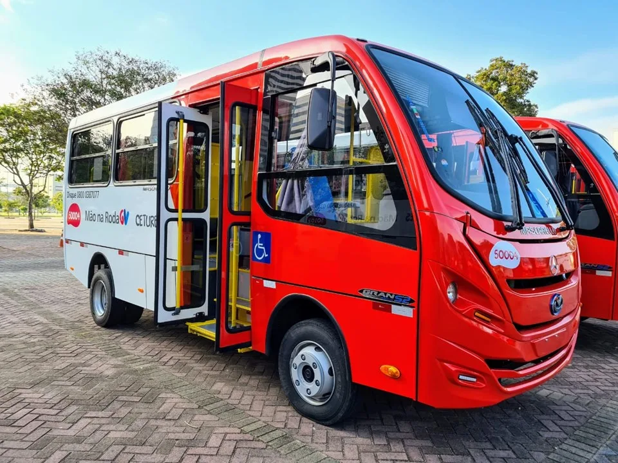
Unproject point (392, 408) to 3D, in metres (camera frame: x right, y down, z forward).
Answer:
(0.72, 1.54, 4.05)

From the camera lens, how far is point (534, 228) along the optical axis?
3322mm

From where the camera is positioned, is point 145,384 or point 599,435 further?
point 145,384

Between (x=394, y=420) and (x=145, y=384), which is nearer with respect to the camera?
(x=394, y=420)

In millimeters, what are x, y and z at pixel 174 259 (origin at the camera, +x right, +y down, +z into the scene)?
(-1450, 301, 5023)

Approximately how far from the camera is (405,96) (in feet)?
10.8

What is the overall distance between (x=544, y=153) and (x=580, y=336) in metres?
2.63

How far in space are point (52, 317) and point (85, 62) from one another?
50.7 feet

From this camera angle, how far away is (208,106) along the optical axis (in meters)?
4.96

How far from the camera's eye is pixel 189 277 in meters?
5.19

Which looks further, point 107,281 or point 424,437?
point 107,281

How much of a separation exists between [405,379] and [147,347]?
3.73 metres

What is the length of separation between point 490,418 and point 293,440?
1685 mm

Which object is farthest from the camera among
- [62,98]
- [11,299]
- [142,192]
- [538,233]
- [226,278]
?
[62,98]

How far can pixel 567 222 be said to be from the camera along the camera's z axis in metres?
3.81

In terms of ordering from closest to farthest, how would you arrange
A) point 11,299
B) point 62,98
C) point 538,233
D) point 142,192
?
point 538,233 < point 142,192 < point 11,299 < point 62,98

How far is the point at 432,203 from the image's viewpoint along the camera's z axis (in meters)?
2.93

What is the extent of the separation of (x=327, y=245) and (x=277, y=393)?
168 centimetres

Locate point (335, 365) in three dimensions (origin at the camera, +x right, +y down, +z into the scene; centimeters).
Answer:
(20, 101, 350)

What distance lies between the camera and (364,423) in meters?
3.76

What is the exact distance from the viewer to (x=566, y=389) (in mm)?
4613

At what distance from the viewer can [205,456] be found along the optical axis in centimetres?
324

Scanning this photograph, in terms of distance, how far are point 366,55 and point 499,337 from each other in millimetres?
2146
